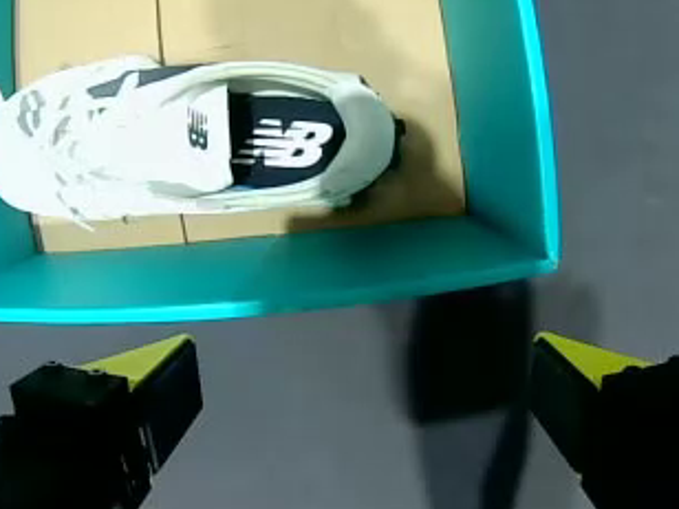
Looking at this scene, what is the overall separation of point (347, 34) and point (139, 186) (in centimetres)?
17.8

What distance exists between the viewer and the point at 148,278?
0.257 m

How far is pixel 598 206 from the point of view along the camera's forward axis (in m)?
0.343

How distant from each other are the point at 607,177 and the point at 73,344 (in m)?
0.481

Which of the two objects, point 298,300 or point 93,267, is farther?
point 93,267

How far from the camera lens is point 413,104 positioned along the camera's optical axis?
0.317 m

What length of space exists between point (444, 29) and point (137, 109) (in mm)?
218

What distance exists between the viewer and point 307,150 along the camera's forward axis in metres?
0.275

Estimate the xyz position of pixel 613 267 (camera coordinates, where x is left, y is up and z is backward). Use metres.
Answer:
(-0.236, -0.019, -0.357)

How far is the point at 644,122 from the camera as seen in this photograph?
327 mm

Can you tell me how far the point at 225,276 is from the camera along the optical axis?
0.824ft

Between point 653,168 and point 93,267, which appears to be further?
point 653,168

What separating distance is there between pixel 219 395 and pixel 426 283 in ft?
0.804

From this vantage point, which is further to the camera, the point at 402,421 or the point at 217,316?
the point at 402,421

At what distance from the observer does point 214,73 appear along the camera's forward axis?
22.0 centimetres

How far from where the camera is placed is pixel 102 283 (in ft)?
0.830

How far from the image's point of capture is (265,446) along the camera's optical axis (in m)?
0.390

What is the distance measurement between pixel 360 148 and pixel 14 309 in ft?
0.691

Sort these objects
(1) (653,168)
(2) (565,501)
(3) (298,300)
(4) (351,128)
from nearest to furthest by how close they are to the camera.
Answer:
(3) (298,300) < (4) (351,128) < (1) (653,168) < (2) (565,501)

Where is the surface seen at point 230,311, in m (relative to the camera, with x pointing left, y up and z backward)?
(0.050, -0.027, -0.211)

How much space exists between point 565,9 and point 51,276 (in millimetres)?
431

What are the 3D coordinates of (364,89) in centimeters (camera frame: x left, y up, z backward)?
(-1.3, 8.4, -22.8)

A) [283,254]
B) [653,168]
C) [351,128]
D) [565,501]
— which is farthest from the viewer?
[565,501]
